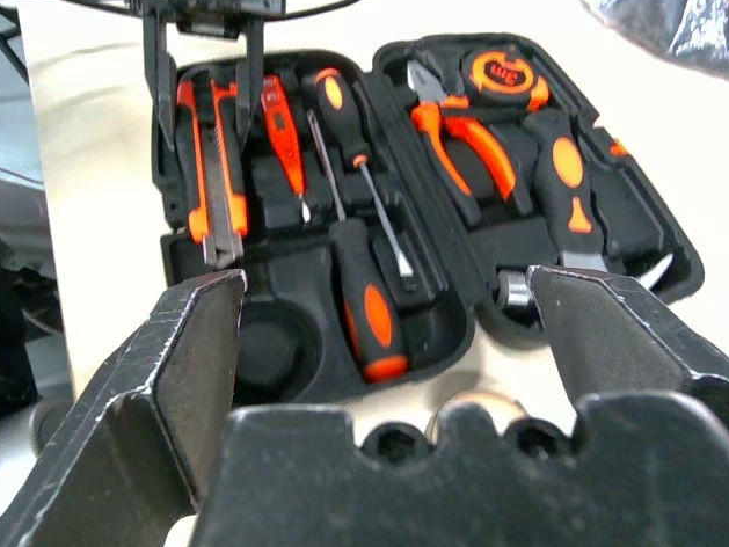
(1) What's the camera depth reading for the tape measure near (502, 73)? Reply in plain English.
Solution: About 33.6 centimetres from the camera.
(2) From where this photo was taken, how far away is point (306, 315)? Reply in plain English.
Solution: Depth: 22.6 centimetres.
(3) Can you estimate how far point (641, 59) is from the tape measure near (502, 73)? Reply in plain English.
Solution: ~16.6 centimetres
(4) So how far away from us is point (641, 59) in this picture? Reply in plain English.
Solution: I'd estimate 40.6 centimetres.
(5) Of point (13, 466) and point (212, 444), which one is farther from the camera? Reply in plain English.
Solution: Point (13, 466) is farther.
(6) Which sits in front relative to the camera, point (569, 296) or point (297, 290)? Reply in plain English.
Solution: It's point (569, 296).
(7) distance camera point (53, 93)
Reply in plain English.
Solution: I'd estimate 29.5 centimetres.
